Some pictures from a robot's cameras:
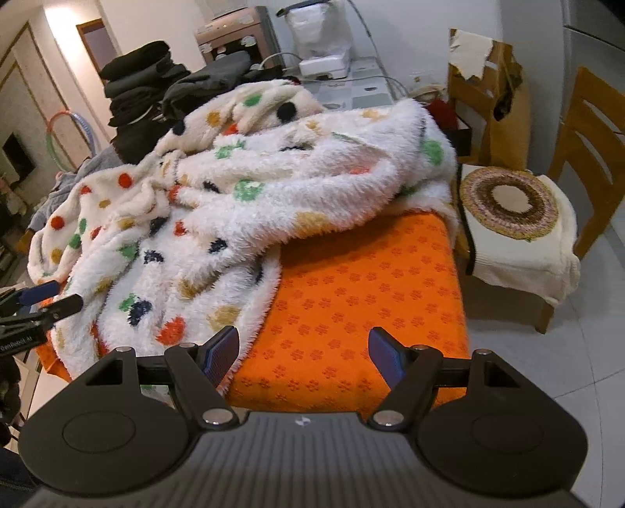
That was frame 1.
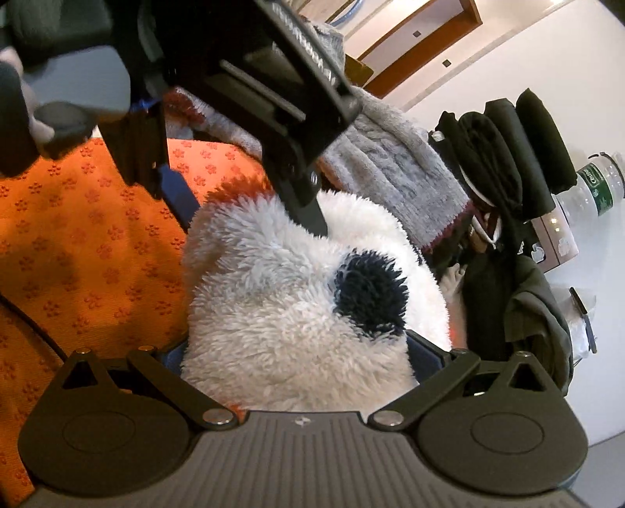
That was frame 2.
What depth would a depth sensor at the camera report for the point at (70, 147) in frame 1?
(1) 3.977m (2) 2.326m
2

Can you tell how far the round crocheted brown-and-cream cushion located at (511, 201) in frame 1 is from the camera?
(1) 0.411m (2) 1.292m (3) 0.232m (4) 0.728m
4

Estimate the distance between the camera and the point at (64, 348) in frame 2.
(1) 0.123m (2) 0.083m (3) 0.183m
1

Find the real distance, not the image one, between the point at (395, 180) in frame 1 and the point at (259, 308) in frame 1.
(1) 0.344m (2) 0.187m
2

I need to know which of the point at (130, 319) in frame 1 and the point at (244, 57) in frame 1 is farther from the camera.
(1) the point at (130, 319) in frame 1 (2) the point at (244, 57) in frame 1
2

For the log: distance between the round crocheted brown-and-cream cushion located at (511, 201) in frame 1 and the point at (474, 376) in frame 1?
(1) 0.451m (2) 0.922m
2

